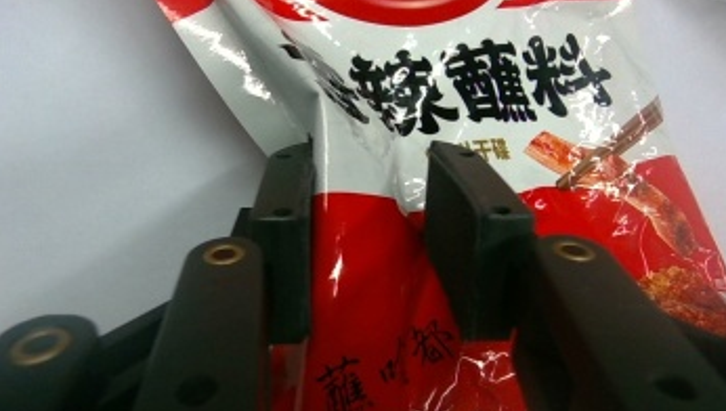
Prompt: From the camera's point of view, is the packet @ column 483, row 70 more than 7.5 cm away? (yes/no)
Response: yes

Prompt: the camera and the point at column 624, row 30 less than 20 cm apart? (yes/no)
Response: yes

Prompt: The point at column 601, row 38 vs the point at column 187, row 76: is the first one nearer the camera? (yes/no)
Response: no

